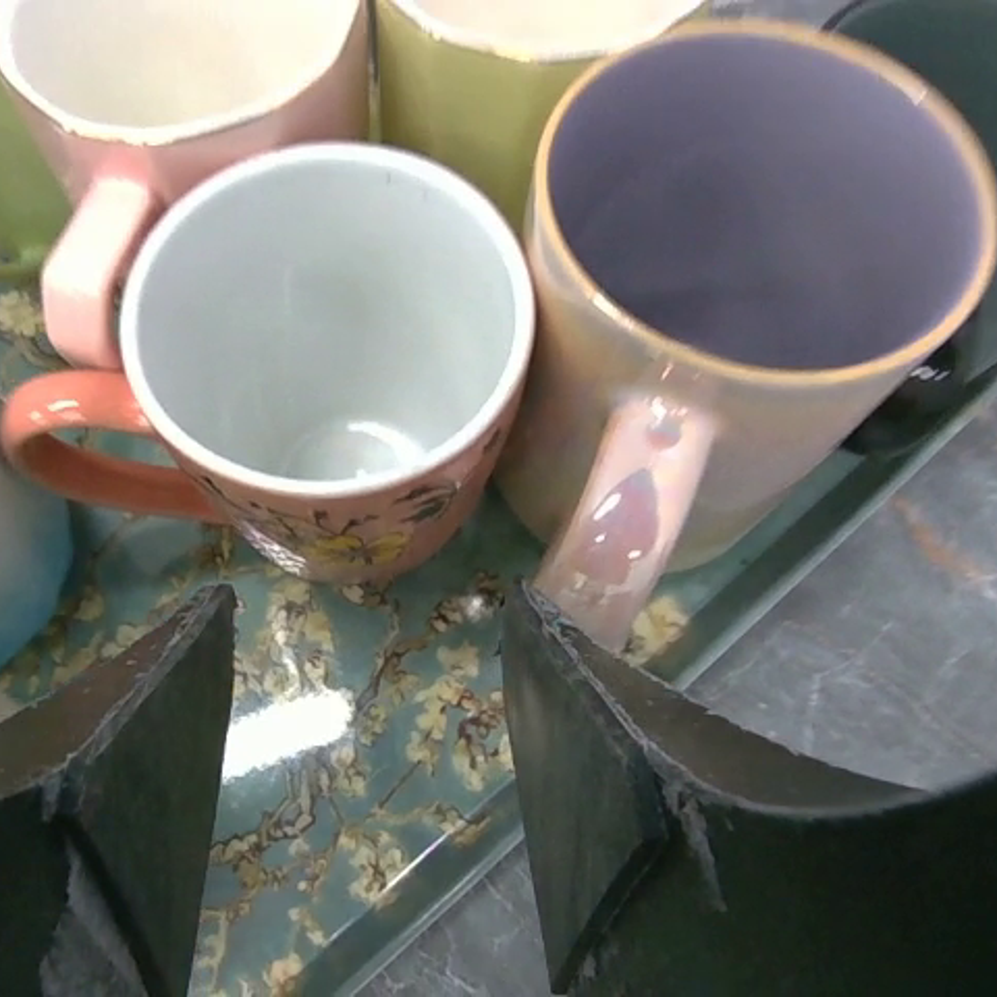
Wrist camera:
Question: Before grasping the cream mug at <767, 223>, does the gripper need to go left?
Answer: No.

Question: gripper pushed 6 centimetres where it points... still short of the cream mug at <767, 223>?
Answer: Yes.

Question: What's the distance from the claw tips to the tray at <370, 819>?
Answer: 0.110 metres.

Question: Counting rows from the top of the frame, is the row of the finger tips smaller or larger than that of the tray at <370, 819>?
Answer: Smaller.

